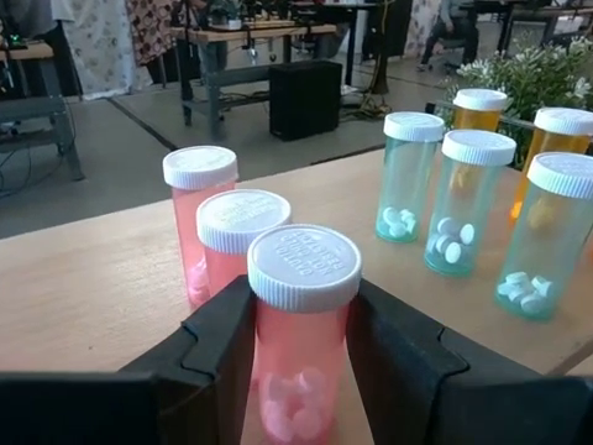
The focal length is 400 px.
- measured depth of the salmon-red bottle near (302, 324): 4 inches
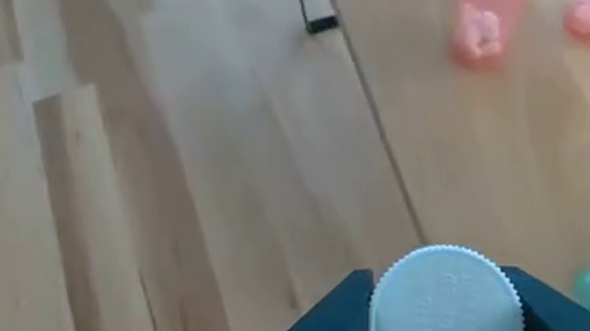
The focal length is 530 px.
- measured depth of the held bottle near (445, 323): 3 inches
